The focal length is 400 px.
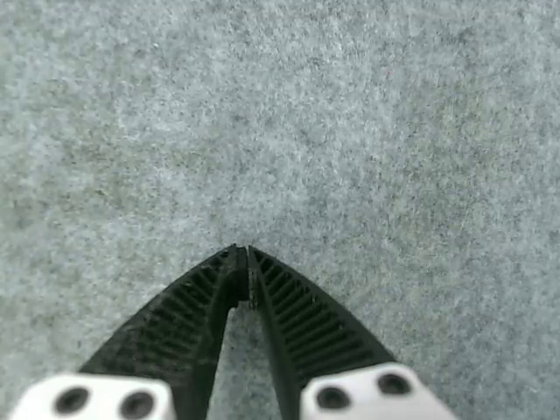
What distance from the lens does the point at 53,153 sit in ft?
0.435

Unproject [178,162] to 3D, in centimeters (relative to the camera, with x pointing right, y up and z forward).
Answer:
(-3.3, 1.4, 13.5)

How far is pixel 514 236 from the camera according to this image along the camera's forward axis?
14.1 centimetres

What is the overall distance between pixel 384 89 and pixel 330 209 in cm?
4.7

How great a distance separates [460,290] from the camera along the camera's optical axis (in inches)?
5.42

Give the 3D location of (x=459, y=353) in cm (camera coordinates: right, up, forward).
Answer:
(6.3, -5.1, 13.6)

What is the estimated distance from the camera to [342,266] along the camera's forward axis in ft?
0.446

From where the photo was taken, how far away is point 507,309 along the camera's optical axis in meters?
0.138

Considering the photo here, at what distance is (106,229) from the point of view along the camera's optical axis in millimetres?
132

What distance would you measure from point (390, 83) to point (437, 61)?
0.019 m

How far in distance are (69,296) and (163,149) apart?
0.057 meters

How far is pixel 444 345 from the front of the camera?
0.446 feet

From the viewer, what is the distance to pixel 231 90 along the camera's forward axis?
13.8cm

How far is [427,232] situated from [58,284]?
0.125 metres

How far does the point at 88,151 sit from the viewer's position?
0.133 metres

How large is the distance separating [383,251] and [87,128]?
10.9 centimetres

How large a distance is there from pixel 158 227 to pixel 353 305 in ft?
0.232

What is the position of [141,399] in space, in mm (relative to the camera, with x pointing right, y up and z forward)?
(-25, -37, 75)
